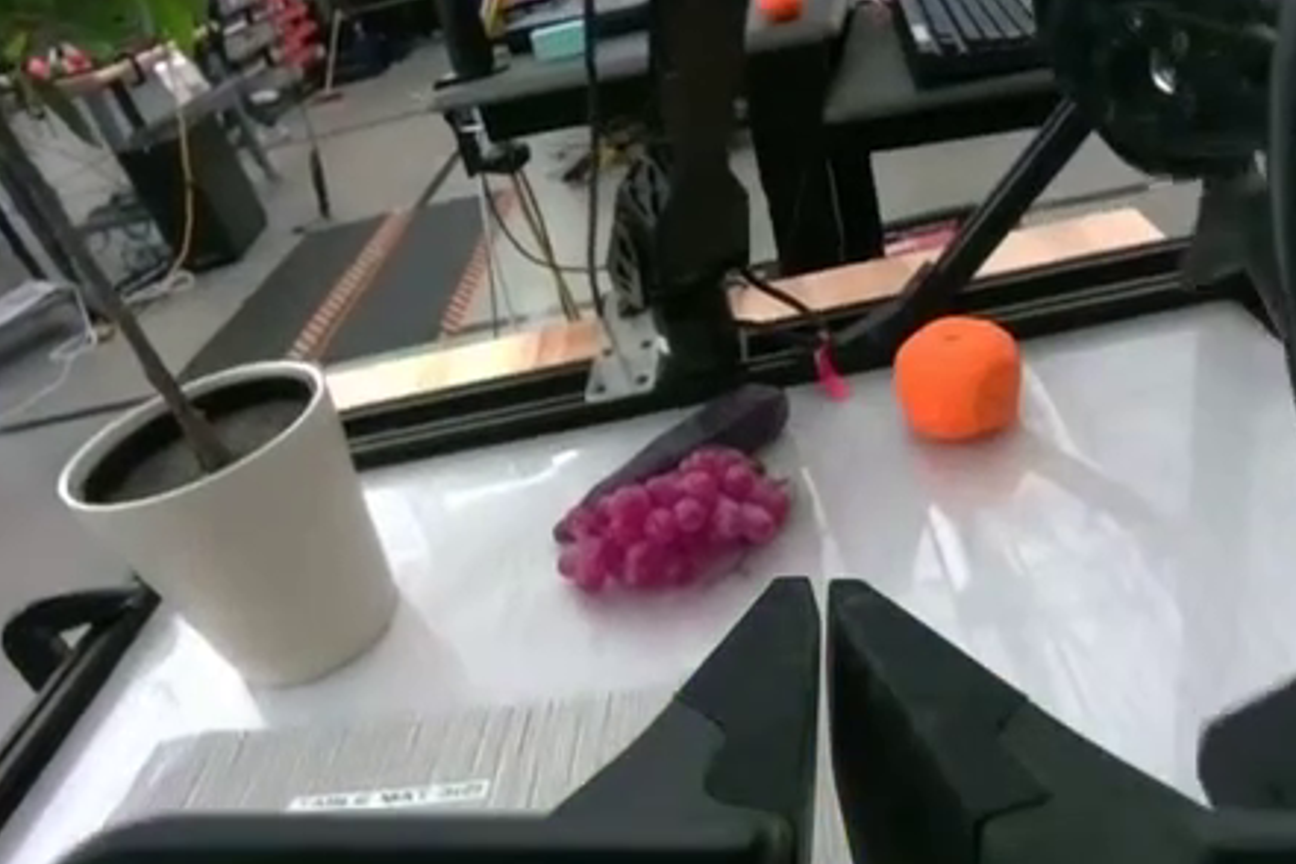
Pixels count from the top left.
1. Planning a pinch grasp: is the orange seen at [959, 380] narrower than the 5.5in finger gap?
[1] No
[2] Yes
2
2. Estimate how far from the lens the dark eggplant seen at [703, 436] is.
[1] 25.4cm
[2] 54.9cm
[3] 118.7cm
2
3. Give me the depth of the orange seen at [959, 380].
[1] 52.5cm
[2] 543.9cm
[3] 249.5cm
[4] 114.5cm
1
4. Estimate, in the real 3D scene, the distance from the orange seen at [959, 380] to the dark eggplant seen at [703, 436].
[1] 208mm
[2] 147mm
2
